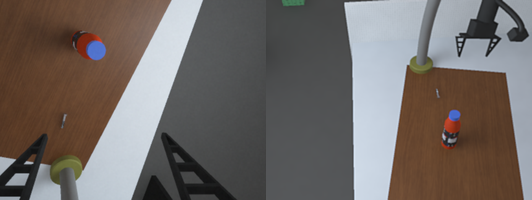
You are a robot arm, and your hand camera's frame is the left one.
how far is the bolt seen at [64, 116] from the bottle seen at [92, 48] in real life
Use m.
0.239

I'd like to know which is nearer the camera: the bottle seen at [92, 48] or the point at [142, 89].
bottle seen at [92, 48]

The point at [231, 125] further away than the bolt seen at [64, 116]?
yes

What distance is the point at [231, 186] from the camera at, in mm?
2491

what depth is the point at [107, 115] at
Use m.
0.515

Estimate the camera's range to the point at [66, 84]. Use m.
0.427

